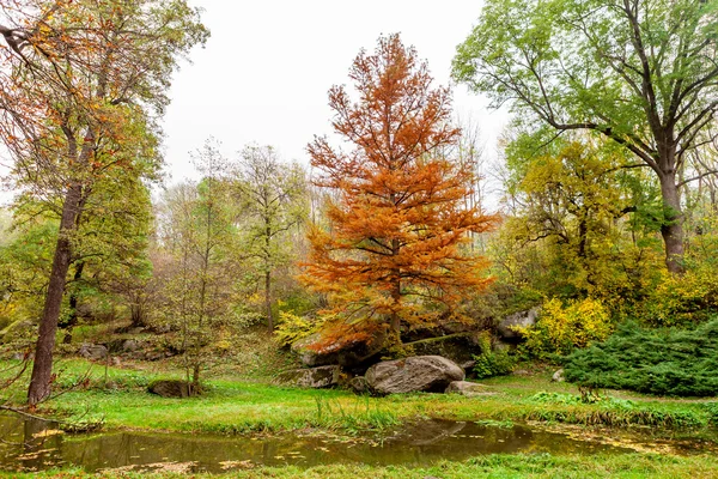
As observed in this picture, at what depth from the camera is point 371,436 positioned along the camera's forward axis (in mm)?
7117

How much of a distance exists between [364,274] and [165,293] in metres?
5.92

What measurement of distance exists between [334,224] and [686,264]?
1327 centimetres

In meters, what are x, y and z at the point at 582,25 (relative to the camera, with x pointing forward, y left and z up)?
(16.20, -9.36, 8.95)

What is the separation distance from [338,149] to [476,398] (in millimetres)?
8710

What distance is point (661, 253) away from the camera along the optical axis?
1675 centimetres

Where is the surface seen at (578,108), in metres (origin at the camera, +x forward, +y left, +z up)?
(16.00, -9.09, 5.42)

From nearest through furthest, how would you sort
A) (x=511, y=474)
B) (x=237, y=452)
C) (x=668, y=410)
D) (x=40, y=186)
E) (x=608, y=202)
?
1. (x=40, y=186)
2. (x=511, y=474)
3. (x=237, y=452)
4. (x=668, y=410)
5. (x=608, y=202)

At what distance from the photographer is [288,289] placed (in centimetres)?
2295

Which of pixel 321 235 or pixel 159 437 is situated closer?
pixel 159 437

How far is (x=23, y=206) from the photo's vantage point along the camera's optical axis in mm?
13445

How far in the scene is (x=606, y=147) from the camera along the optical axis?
1775 cm

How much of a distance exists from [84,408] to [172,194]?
34.2 m

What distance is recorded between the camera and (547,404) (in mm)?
8773

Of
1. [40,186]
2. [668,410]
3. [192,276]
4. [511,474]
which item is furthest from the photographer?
[192,276]

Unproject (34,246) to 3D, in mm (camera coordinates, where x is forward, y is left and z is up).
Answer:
(17391, 14619, -296)

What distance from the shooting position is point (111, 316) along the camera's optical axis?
20469 millimetres

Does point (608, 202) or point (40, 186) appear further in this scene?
point (608, 202)

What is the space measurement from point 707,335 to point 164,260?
2570cm

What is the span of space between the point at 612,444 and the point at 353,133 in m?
10.7

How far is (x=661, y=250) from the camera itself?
55.3ft

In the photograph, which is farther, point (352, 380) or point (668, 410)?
point (352, 380)

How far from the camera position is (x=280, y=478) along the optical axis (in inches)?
192
